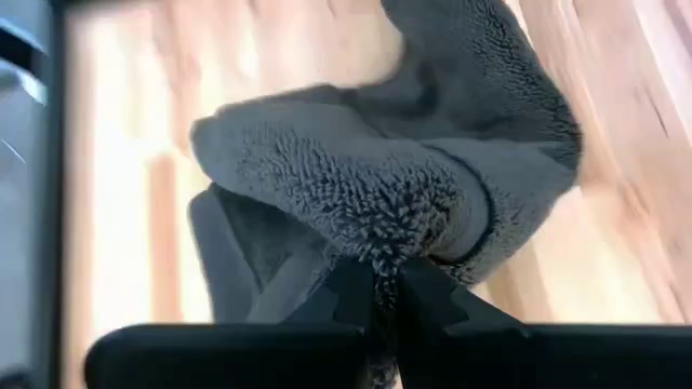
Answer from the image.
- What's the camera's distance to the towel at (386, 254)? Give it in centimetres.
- 9.3 centimetres.
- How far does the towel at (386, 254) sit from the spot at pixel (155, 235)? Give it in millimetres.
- 367 millimetres.
